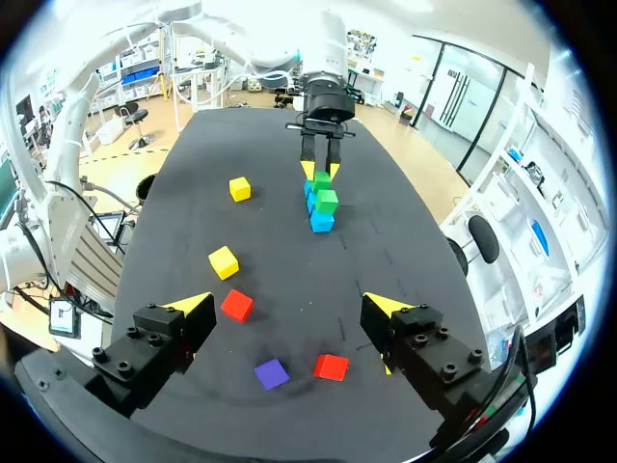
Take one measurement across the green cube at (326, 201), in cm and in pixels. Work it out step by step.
Real span: about 4.1 cm
Endpoints: (326, 189), (326, 213)
Span in the image = 213 - 189 = 24 px
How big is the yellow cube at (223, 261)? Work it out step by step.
Real span: about 3.8 cm
Endpoints: (216, 250), (231, 274)
Span in the image = sqrt((231 - 216)^2 + (274 - 250)^2) = 28 px
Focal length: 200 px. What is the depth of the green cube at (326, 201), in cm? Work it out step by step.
Depth = focal length * real span / span in the image = 200 * 4.1 / 24 = 34.2 cm
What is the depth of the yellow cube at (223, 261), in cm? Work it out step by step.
Depth = focal length * real span / span in the image = 200 * 3.8 / 28 = 27.1 cm
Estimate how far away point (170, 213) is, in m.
0.33
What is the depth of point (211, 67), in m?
1.52
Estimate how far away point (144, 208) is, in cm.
32.2
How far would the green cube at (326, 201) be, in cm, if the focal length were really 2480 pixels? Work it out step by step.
Depth = focal length * real span / span in the image = 2480 * 4.1 / 24 = 423.7 cm
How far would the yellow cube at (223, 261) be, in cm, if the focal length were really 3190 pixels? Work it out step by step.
Depth = focal length * real span / span in the image = 3190 * 3.8 / 28 = 432.9 cm
